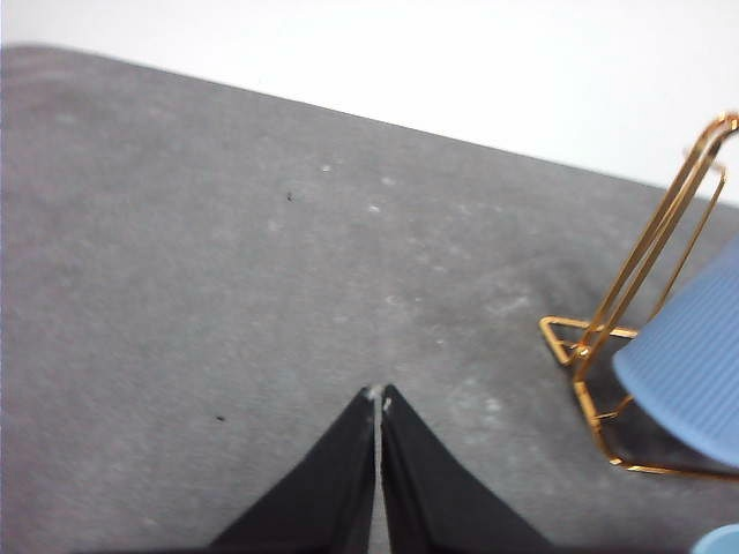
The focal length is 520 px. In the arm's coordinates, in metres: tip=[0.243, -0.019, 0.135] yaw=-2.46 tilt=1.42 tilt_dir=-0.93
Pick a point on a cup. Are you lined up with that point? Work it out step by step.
Cup: at (692, 375)
Spot straight below the gripper: below the picture
Gap right in the picture ~ 0.161 m
Gap up in the picture ~ 0.100 m
Picture right, in the arm's axes = (cos(yaw), sin(yaw)) = (cos(-2.46), sin(-2.46)) = (-0.777, -0.630)
Picture up, in the arm's axes = (-sin(yaw), cos(yaw)) = (0.630, -0.777)
Move = gap right * picture right + gap up * picture up = 0.161 * (-0.777, -0.630) + 0.100 * (0.630, -0.777) = (-0.062, -0.179) m
New position = tip + move = (0.243, -0.019) + (-0.062, -0.179) = (0.181, -0.198) m
Distance to move = sqrt((-0.062)**2 + (-0.179)**2) = 0.189 m
Lined up (within 0.02 m)? 0.189 >= 0.02, so no
